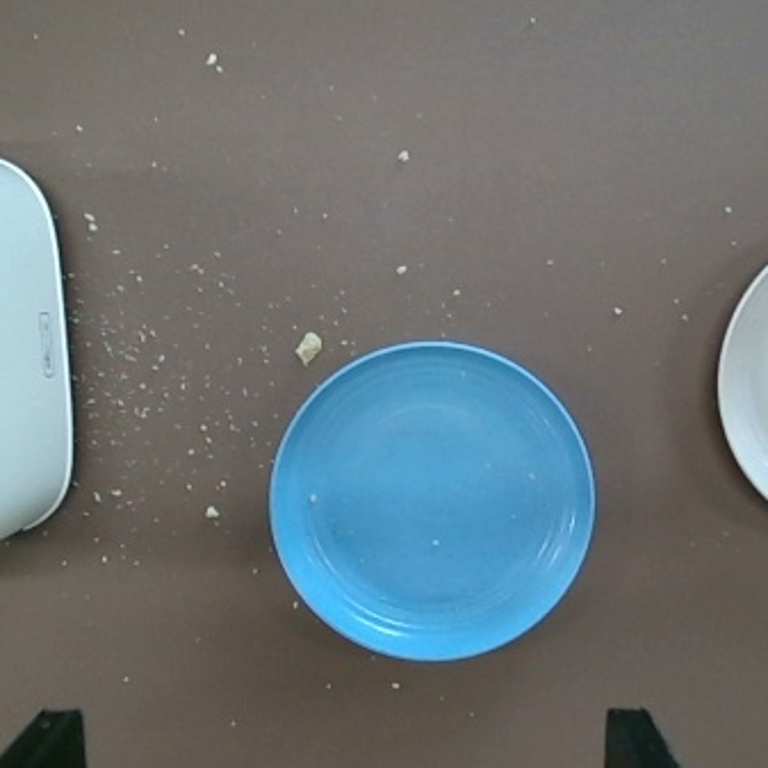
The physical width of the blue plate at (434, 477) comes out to 197 millimeters.
